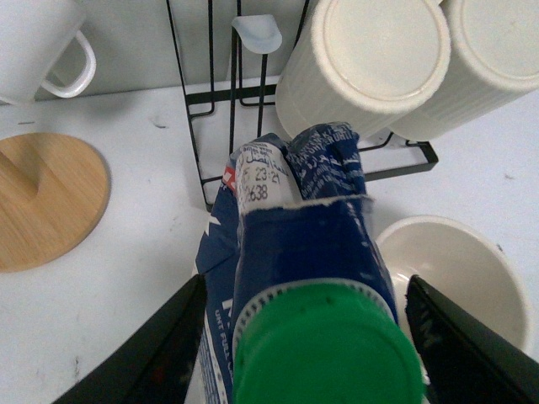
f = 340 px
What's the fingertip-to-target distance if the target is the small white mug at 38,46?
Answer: About 19.3 cm.
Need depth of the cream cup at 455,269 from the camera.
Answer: About 22.8 cm.
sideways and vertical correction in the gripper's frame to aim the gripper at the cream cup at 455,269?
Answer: 11.8 cm right, 8.2 cm down.
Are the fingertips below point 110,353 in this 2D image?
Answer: No.
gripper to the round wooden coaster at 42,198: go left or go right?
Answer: Left.
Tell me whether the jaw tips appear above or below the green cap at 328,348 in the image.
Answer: Above.
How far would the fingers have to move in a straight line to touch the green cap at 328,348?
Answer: About 4.7 cm.
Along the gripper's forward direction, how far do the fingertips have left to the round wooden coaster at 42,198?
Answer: About 15.7 cm.
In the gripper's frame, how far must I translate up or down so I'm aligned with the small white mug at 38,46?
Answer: 5.4 cm up.
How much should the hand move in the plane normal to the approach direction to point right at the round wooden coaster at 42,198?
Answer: 19.0 cm left, 5.8 cm down.
